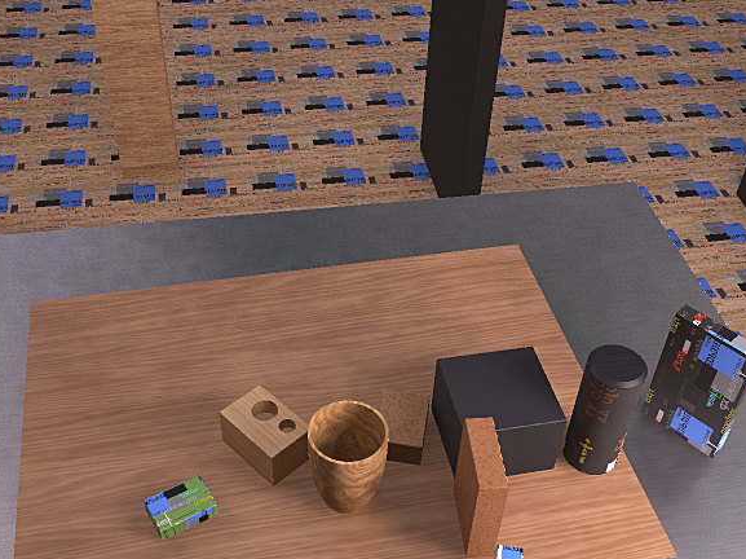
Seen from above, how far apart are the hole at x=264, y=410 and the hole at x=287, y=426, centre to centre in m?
0.029m
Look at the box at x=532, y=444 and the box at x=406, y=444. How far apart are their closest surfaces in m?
0.004m
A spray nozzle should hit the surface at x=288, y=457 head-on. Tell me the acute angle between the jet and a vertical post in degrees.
90°
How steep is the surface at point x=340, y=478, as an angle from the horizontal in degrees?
88°
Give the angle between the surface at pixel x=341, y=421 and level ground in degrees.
88°
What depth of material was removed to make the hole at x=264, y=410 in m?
0.018m
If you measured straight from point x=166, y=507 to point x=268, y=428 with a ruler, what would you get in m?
0.117m
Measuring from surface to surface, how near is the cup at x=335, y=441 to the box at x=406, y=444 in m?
0.016m
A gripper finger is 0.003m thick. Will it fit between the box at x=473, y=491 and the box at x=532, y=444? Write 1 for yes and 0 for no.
1
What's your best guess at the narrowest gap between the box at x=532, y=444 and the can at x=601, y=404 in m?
0.014m
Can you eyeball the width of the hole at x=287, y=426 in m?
0.016m
